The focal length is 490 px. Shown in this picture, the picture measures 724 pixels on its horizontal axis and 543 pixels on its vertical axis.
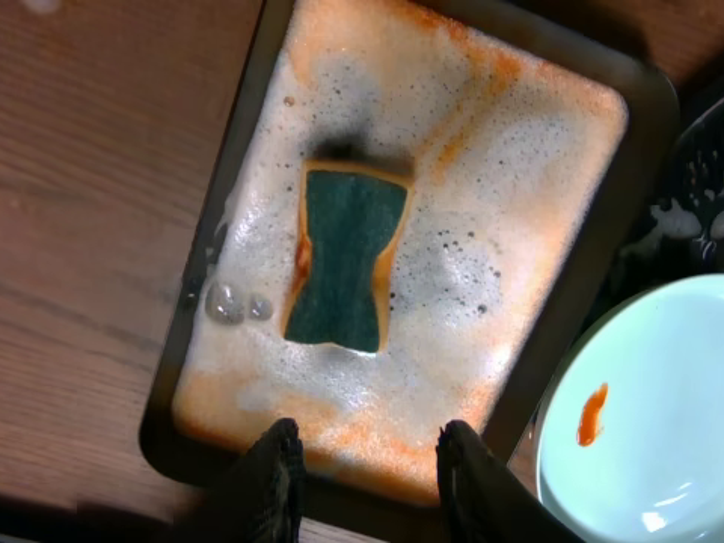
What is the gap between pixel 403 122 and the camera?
243 mm

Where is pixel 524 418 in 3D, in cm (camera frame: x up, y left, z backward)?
(-8.0, -8.9, -26.5)

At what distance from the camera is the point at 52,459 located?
0.296 metres

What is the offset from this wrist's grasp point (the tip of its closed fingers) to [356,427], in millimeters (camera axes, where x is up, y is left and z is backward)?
(-58, 4, -192)

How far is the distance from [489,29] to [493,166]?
65mm

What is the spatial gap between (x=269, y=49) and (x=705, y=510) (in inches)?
14.28

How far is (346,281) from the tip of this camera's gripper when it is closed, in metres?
0.148

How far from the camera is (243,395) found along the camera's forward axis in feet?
0.915

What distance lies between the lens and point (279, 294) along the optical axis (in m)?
0.265

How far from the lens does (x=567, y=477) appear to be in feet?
0.894

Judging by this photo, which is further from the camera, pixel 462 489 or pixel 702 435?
pixel 702 435

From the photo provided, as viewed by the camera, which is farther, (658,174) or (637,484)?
(637,484)

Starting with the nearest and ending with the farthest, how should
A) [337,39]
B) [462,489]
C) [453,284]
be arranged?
[462,489]
[337,39]
[453,284]

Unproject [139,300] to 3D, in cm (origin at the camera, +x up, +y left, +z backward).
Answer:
(-1.6, 12.2, -27.1)

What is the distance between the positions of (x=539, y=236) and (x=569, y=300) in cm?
3.8

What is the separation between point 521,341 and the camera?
0.274 meters

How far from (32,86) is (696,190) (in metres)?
0.343

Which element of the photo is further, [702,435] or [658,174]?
[702,435]

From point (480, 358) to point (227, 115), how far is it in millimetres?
188

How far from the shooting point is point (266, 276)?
10.32 inches

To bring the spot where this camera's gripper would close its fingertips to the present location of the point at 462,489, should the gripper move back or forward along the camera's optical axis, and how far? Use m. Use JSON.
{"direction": "back", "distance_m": 0.020}

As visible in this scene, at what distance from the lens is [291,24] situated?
22.9cm

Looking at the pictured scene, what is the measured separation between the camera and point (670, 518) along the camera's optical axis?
0.293 metres

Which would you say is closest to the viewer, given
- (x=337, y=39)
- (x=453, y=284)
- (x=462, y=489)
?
(x=462, y=489)

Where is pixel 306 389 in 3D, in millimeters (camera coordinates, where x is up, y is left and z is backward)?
(-67, 31, -280)

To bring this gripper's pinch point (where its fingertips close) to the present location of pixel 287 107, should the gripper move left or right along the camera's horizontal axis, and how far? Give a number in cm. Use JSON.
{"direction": "left", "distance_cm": 3.7}

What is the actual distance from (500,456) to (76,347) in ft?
0.815
